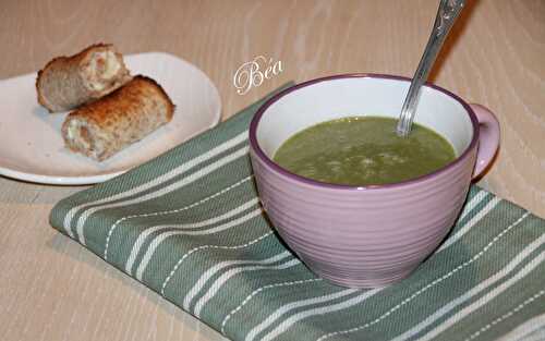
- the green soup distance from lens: 26.8 in
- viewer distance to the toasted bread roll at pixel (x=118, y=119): 35.0 in
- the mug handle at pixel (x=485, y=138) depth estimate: 27.0 in
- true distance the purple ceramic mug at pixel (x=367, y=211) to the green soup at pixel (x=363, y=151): 2.8 in
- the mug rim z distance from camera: 24.1 in
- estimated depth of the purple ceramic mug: 24.3 in
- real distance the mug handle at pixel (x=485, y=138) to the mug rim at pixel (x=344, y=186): 4.3 in
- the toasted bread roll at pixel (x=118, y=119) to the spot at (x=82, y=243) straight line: 7.1 in
